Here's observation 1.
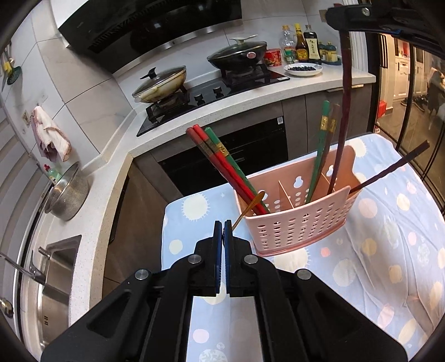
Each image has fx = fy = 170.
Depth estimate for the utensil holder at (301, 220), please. roughly 19.2 cm
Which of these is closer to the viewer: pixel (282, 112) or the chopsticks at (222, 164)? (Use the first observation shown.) the chopsticks at (222, 164)
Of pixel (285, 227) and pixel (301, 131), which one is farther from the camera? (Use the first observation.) pixel (301, 131)
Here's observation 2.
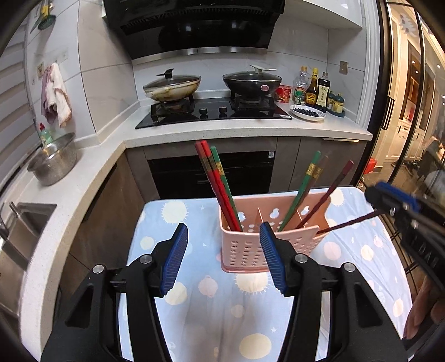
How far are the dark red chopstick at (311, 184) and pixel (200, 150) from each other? roughly 17.1 cm
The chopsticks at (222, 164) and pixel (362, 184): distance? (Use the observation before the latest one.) roughly 20.1 cm
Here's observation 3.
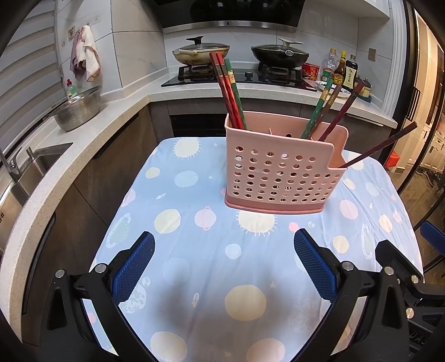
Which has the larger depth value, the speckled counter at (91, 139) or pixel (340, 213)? the speckled counter at (91, 139)
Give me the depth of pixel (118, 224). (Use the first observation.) roughly 47.4 cm
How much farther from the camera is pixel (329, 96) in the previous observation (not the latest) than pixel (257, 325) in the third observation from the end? 68.7 cm
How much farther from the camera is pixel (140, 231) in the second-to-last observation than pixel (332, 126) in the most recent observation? 18.3 cm
